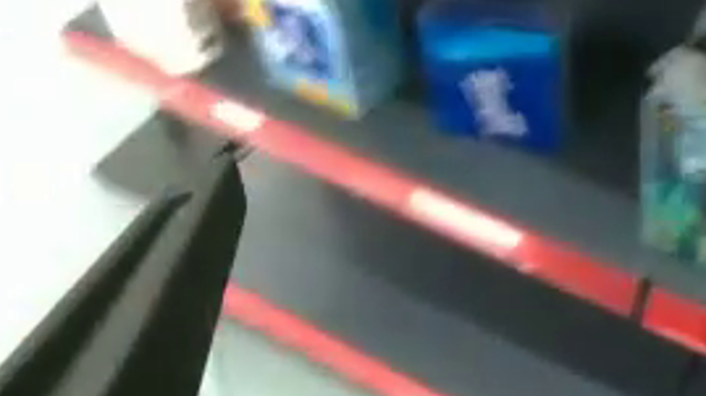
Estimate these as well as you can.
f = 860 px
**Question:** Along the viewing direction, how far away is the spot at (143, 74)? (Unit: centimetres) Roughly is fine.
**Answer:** about 128 centimetres

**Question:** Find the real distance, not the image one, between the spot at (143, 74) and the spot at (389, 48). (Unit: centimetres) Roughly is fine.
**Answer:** about 41 centimetres

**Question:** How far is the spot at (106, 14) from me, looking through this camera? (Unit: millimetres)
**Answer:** about 1284 millimetres

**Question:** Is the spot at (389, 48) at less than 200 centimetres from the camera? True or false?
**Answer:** true

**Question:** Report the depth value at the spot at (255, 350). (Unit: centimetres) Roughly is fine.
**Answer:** about 155 centimetres

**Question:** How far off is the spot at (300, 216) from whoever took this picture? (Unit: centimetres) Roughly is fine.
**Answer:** about 154 centimetres

